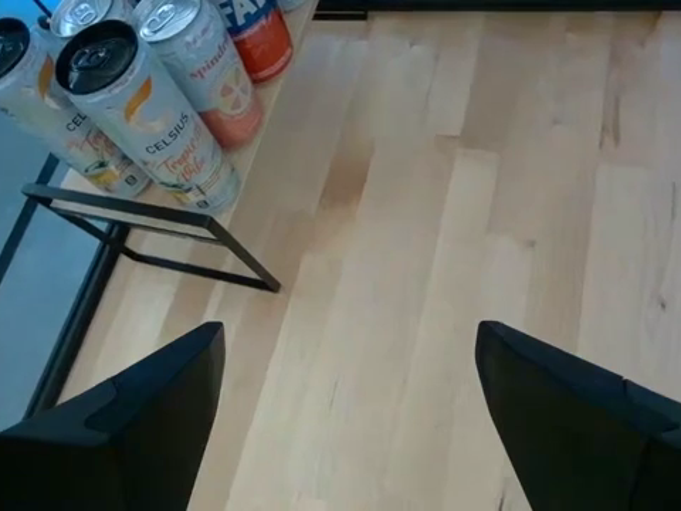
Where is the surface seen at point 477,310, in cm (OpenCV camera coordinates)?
(13.3, 5.4, 46.3)

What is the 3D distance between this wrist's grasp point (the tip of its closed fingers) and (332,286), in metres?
0.390

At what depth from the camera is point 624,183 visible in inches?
19.04

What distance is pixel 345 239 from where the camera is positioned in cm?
51.7

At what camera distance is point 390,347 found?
464 mm

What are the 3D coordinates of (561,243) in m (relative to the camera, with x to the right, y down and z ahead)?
(0.218, -0.012, 0.473)

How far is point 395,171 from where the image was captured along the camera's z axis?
1.765ft

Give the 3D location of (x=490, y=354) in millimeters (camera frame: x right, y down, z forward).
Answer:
(32, 21, 100)

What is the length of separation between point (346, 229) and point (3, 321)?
166.2 centimetres

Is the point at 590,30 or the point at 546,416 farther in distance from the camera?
the point at 590,30

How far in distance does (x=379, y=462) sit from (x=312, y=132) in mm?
385

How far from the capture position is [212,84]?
1.099 feet

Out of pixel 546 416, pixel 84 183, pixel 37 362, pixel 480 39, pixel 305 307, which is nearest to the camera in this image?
pixel 546 416

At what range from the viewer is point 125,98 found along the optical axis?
9.99 inches

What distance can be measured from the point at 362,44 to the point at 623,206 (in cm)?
37.0

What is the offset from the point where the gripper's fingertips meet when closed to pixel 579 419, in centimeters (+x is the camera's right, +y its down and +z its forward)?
(3.5, 0.5, -3.7)

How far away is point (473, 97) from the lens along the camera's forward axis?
1.820 feet

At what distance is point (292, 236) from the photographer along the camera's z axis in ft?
1.742

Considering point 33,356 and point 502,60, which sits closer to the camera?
point 502,60

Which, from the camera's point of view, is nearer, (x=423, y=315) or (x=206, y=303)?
(x=423, y=315)

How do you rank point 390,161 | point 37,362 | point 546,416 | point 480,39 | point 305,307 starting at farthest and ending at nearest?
point 37,362 → point 480,39 → point 390,161 → point 305,307 → point 546,416

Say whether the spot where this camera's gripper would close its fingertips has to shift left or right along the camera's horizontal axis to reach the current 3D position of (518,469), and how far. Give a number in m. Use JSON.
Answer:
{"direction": "right", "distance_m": 0.032}

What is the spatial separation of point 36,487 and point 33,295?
6.289 ft

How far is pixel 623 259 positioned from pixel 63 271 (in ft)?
5.718

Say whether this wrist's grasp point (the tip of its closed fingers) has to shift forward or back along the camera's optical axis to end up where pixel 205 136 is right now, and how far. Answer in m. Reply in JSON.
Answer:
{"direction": "forward", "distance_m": 0.218}

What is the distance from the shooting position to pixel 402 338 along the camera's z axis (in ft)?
1.528

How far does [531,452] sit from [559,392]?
16 mm
